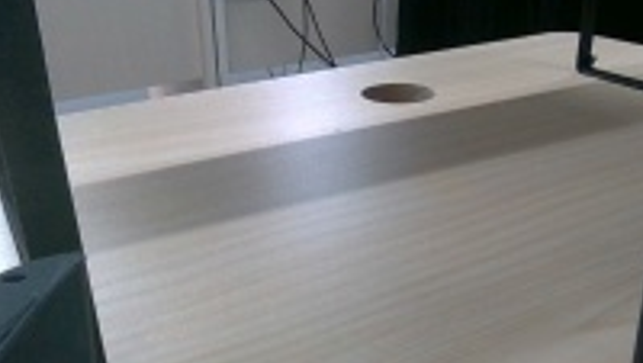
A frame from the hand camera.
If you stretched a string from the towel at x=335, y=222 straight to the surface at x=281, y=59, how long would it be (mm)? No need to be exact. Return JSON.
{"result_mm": null}
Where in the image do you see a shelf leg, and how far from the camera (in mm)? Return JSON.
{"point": [4, 78], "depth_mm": 136}
